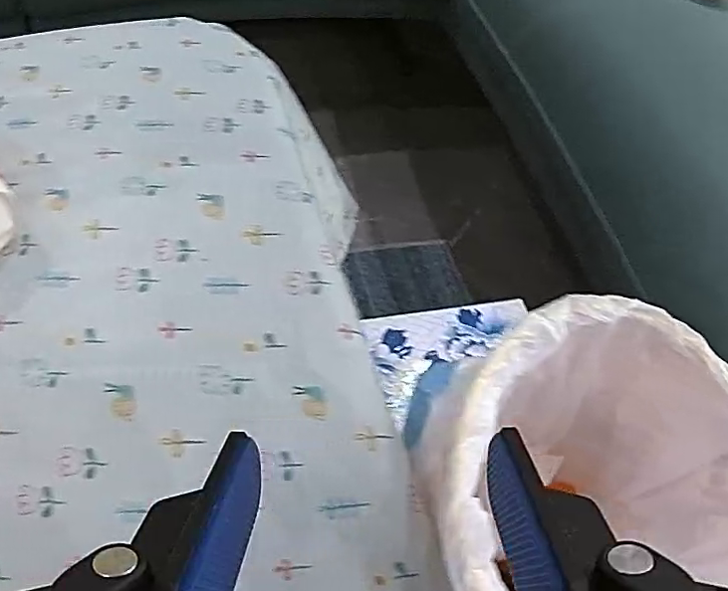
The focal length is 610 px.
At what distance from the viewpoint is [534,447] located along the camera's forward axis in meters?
0.473

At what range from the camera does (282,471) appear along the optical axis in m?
0.289

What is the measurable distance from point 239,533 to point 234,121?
347 millimetres

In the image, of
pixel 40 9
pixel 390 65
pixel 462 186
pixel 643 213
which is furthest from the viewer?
pixel 390 65

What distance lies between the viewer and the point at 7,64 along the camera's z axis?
39.1 centimetres

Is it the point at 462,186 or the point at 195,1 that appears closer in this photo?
the point at 195,1

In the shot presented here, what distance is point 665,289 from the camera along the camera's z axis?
586 mm

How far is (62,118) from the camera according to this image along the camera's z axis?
37.5 centimetres

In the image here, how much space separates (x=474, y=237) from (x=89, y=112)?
0.715 m

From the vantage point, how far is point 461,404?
30.3cm

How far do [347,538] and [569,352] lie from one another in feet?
0.645

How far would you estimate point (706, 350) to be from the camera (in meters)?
0.365

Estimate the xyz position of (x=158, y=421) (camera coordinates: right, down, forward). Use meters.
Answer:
(-0.101, 0.062, 0.288)

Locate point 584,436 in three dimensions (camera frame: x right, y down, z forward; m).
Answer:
(0.175, 0.113, 0.458)

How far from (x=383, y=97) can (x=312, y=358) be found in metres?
0.906

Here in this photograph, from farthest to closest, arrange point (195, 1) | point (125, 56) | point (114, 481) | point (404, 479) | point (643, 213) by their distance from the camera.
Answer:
point (195, 1) > point (643, 213) > point (125, 56) > point (404, 479) > point (114, 481)

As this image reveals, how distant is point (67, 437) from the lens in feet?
0.890

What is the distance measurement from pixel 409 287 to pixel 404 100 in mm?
427

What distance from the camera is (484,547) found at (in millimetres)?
260

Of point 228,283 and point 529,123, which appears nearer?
point 228,283

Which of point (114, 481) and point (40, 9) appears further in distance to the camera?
point (40, 9)

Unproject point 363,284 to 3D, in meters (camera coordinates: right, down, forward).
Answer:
(-0.001, -0.017, 0.894)

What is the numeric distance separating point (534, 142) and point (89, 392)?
0.654 meters
